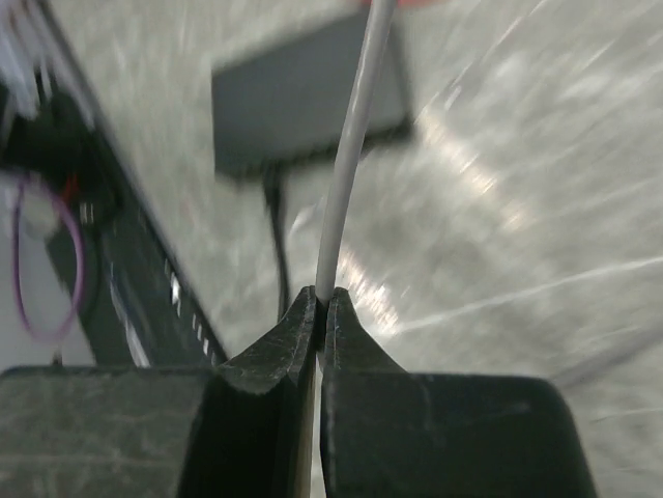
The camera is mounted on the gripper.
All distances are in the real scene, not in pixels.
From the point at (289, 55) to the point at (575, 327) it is 27 cm.
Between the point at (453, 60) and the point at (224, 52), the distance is 22 cm.
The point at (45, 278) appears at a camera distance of 43 cm.
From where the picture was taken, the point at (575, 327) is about 23 cm away.
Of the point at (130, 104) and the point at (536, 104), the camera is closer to the point at (536, 104).
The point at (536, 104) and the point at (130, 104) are 39 cm apart.
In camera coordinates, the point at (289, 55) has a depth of 31 cm.
